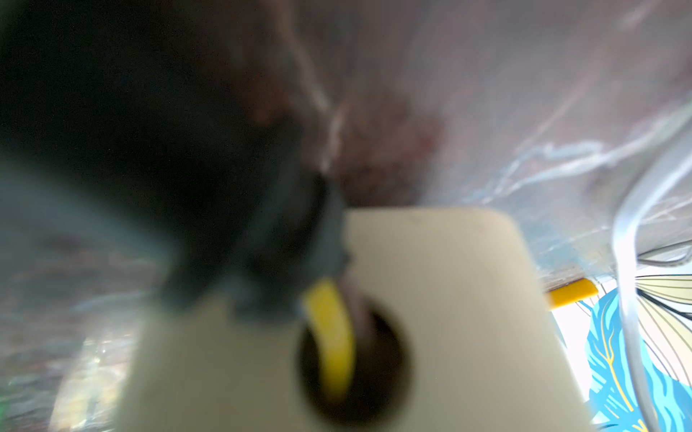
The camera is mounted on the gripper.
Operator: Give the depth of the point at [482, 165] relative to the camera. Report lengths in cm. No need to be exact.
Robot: The camera is 3 cm from the point at [482, 165].
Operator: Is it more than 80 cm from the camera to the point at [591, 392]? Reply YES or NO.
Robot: NO.
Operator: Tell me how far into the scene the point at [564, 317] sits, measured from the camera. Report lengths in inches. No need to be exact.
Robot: Around 19 in.
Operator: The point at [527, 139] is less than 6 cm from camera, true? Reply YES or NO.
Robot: YES.
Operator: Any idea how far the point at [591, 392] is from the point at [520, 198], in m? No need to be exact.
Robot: Roughly 0.69 m in a straight line.
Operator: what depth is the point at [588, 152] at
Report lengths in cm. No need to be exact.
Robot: Estimated at 4 cm.
